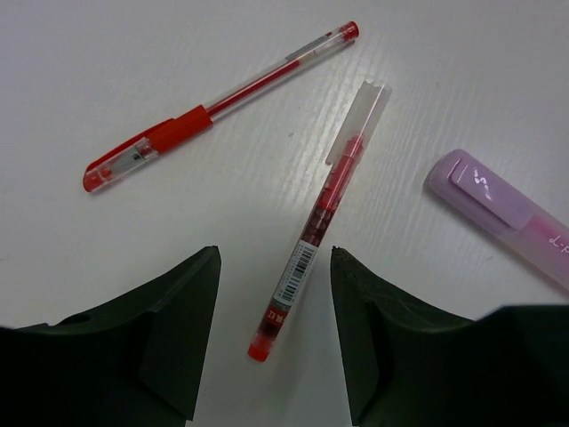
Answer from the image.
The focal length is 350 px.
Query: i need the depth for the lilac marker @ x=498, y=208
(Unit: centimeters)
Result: approx. 16 cm
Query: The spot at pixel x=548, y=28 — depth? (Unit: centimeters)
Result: approx. 18 cm
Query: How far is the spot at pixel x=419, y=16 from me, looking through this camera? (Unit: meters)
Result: approx. 0.17 m
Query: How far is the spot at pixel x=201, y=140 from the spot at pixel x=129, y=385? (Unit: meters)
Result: approx. 0.12 m
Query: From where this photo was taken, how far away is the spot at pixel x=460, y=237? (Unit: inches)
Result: approx. 7 in
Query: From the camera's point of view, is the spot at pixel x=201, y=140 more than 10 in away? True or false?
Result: false
